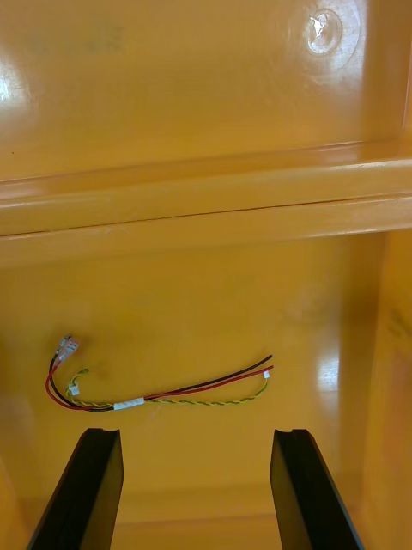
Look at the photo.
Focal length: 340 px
The camera sees pixel <78, 75> at a depth of 180 millimetres.
Looking through the camera, pixel <214, 479> is about 289 millimetres away.
The z-distance from the camera to pixel <321, 380> is 253 millimetres.
From where the picture was taken, pixel <66, 170> is about 198 millimetres away.
The estimated depth of pixel <247, 18> from the camera is 171 millimetres.
Seen from the camera, pixel <69, 143> lies at a depth of 192 millimetres.
The depth of pixel <21, 119> is 188 millimetres.
